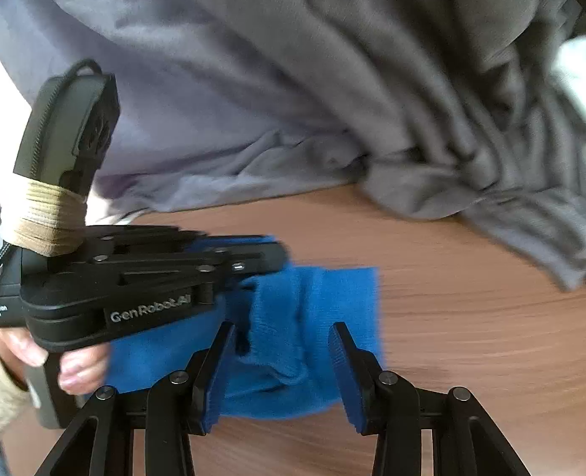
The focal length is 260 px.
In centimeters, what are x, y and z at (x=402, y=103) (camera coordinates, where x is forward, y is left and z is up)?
(14.3, -7.1, 8.9)

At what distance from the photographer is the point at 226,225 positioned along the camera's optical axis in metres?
0.28

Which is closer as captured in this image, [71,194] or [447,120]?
[71,194]

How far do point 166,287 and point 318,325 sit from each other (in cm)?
10.3

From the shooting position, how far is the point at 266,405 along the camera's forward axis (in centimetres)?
12.5

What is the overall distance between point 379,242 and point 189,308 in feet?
0.51

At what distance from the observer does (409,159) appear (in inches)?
7.50

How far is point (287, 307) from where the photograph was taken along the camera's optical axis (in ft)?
0.51

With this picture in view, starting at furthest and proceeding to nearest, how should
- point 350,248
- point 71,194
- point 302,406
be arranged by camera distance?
1. point 350,248
2. point 302,406
3. point 71,194

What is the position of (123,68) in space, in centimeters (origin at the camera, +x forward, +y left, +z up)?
(22.0, 20.5, 21.9)

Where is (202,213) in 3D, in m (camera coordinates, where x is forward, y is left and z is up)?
(0.323, 0.117, 0.033)

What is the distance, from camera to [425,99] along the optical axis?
133mm

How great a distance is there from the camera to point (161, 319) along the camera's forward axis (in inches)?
2.79

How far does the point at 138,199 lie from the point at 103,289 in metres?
0.40

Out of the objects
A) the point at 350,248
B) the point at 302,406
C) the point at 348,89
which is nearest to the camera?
the point at 302,406

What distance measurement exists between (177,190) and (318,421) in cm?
33.3

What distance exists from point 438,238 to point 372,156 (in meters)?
0.09

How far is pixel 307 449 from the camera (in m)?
0.10

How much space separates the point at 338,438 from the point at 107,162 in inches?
15.86

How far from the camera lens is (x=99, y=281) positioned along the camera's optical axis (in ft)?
0.21

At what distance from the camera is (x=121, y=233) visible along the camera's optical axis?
0.408 feet

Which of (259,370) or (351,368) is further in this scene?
(259,370)
